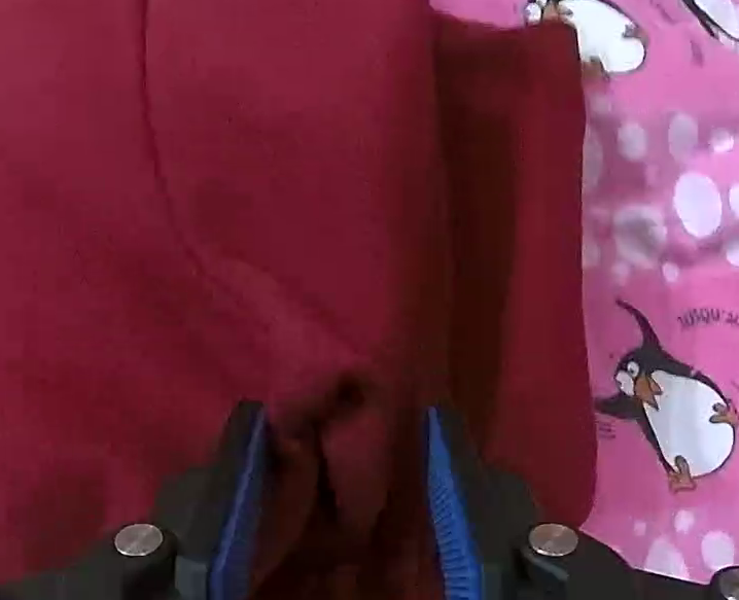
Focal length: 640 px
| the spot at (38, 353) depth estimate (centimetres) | 13.5 |
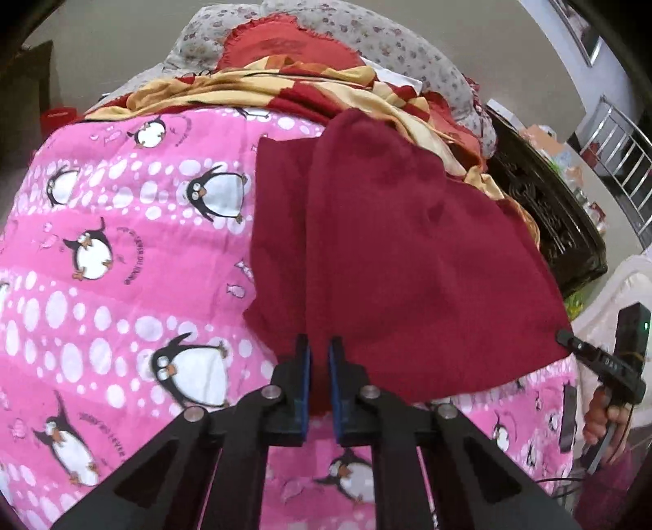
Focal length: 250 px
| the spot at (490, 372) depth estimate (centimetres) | 15.9 |
